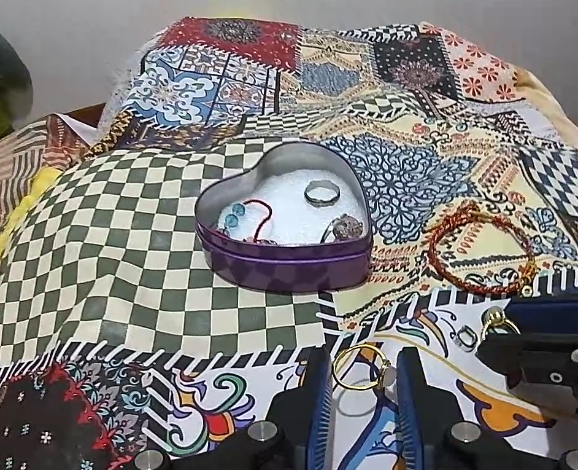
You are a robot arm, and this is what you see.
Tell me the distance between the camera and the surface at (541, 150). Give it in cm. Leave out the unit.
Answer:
28.2
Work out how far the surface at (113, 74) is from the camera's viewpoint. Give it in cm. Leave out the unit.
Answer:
129.6
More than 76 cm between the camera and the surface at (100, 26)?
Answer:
Yes
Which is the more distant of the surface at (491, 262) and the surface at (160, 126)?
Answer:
surface at (160, 126)
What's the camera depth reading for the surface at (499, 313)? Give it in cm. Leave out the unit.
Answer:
15.1
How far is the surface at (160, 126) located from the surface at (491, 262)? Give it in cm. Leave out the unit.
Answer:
37.8
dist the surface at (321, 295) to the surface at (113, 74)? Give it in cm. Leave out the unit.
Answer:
148.0
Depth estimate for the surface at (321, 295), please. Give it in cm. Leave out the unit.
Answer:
20.2
